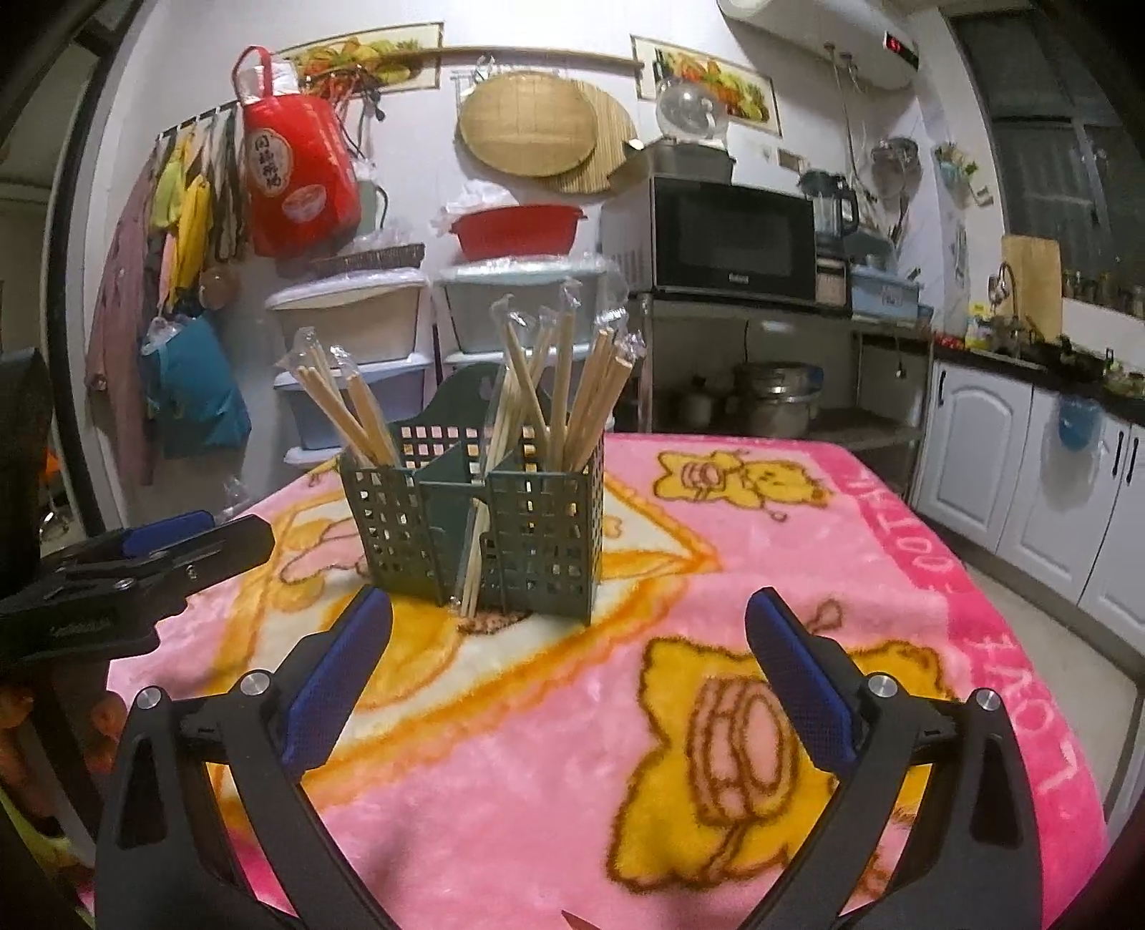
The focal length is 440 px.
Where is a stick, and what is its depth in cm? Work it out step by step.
Position in the image: (558, 424)
Endpoints: (554, 471), (569, 313)
Size in the image = √((569 − 554)² + (471 − 313)²) = 159 px
Physical size ≈ 9.2 cm
Depth = focal length × physical size / size in the image = 440 × 9.2 / 159 = 25.5 cm
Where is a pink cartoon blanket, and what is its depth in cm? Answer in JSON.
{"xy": [622, 773], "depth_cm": 16.9}
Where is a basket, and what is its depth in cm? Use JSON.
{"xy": [411, 514], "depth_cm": 28.1}
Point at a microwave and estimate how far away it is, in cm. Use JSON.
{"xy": [681, 237], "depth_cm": 79.8}
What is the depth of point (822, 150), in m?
1.152
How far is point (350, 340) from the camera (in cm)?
76.0
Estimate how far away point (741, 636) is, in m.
0.252
